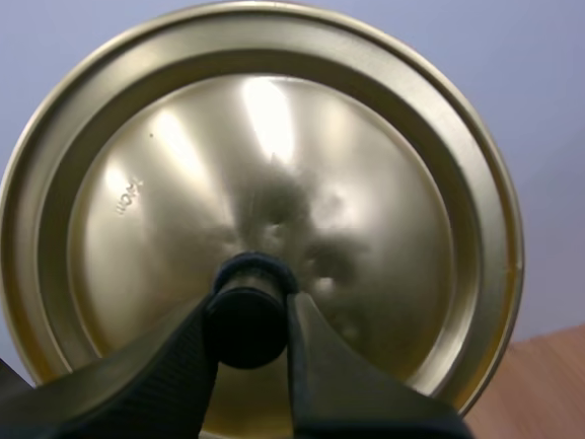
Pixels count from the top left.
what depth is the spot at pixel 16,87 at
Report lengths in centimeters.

34.8 cm

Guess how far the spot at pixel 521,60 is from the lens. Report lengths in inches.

14.7 in

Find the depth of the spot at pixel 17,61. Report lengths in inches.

13.2 in

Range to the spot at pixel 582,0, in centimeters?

34.9 cm

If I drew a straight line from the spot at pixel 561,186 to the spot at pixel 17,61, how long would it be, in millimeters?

570 mm

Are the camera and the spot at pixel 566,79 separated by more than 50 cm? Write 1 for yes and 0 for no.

0

